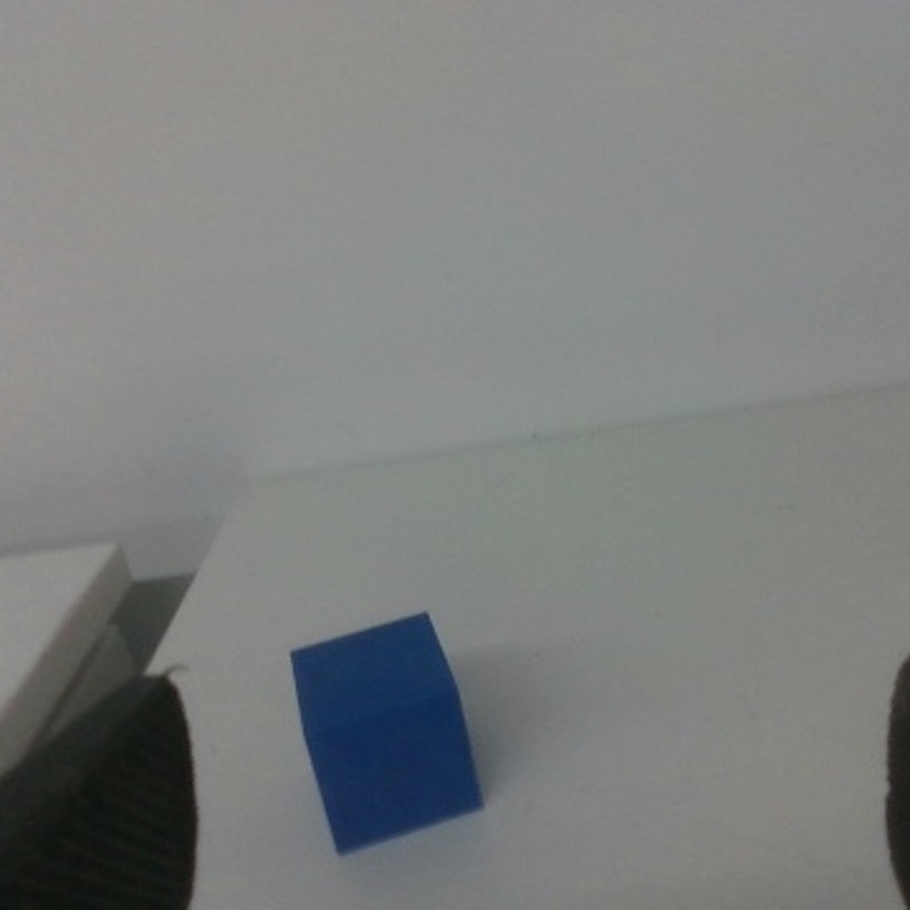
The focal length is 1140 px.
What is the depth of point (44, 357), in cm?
63.4
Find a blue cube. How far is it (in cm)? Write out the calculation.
Location: (382, 729)
Opposite edges: (358, 633), (414, 827)
Size in the image = sqrt((414 - 358)**2 + (827 - 633)**2) = 202 px
True size ~ 6.7 cm
Depth = focal length * true size / size in the image = 1140 * 6.7 / 202 = 37.8 cm
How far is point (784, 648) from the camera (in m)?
0.437
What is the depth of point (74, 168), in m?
0.586
